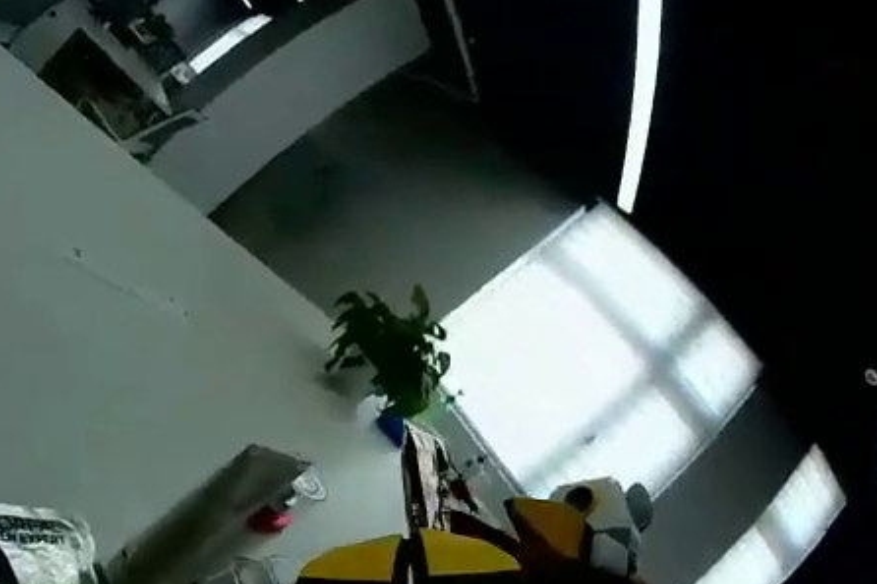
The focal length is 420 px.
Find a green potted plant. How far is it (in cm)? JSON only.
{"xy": [376, 341], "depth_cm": 111.8}
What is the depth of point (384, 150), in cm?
339.2
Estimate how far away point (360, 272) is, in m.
3.052
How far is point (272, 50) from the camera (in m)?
2.269
